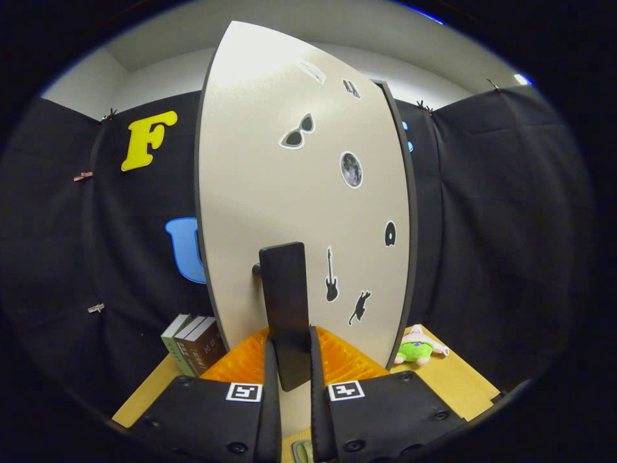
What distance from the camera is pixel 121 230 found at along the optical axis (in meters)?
0.618

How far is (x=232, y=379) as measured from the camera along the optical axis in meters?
0.070

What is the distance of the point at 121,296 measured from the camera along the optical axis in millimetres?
617

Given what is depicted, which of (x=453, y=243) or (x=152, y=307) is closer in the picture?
(x=152, y=307)

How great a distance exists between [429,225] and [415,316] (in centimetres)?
58.5

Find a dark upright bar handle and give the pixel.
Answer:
(283, 290)

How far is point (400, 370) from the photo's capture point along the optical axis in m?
0.484

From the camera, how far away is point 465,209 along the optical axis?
818 millimetres

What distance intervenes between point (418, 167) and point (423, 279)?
0.656 metres

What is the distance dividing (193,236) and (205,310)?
1.138ft

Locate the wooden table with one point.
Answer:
[457,379]

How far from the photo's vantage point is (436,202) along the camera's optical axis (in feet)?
3.053

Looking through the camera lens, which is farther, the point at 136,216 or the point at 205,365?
the point at 136,216

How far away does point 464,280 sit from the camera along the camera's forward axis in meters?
0.827

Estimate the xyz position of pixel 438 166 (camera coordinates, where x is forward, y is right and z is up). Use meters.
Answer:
(0.912, 0.688, 0.399)

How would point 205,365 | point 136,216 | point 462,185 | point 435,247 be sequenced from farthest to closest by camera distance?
point 435,247, point 462,185, point 136,216, point 205,365

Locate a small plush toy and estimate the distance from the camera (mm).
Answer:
(418, 347), 500 mm

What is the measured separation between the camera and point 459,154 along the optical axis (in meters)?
0.792

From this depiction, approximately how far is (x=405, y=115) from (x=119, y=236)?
1.506 metres

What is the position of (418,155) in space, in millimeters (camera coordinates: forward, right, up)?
(889, 552, 439)

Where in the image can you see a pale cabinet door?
[277,193]
